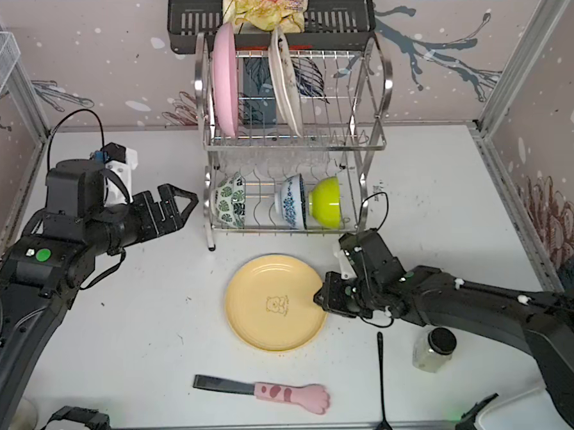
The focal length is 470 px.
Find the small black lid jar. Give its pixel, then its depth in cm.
(423, 358), 79.6 cm
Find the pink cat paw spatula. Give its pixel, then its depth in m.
(311, 397), 0.794 m
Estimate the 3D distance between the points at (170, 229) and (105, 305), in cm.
37.9
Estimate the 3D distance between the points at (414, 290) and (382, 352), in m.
0.28
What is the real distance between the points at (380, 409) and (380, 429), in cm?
3.4
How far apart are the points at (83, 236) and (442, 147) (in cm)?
97.9
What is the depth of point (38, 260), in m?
0.50
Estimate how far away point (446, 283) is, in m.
0.63
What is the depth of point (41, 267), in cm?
49.4
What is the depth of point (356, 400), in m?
0.81
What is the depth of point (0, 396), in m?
0.42
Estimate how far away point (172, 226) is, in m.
0.64
